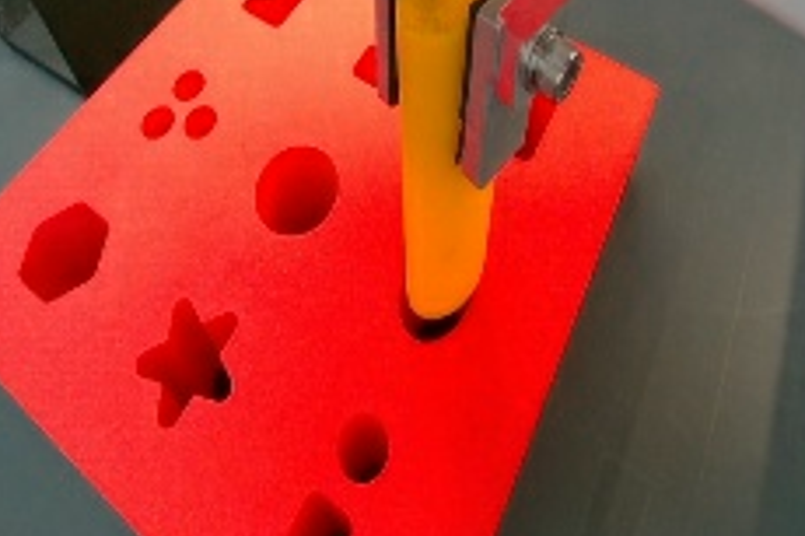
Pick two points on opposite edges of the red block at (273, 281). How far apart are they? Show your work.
True span ~ 22.6 cm
Edges: (32, 164), (536, 409)
Apparent span = sqrt((536 - 32)**2 + (409 - 164)**2) = 560 px
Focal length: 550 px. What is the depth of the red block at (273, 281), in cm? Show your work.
Depth = focal length * true span / apparent span = 550 * 22.6 / 560 = 22.2 cm
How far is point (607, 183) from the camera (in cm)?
22.6
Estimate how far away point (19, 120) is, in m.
0.319
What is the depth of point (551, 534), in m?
0.216
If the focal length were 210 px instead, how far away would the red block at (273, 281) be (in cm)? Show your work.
Depth = focal length * true span / apparent span = 210 * 22.6 / 560 = 8.5 cm
